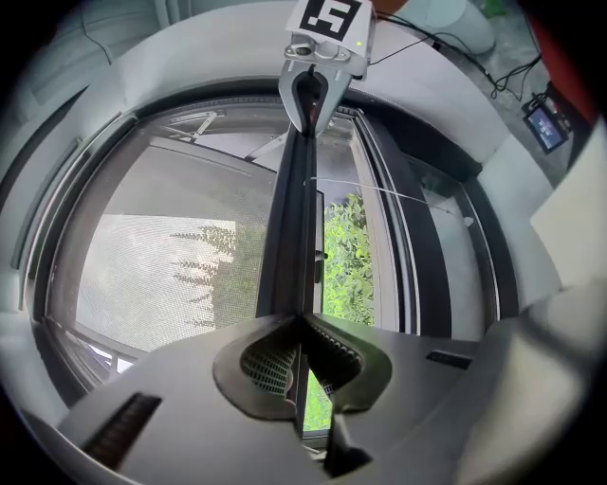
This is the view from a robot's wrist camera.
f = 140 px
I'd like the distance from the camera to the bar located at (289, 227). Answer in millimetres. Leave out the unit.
134

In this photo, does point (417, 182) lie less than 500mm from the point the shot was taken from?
Yes.

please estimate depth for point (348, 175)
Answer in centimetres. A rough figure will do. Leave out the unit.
63

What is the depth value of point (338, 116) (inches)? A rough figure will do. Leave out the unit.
13

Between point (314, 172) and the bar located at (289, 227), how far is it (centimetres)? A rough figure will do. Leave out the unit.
8

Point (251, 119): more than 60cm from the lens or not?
No.

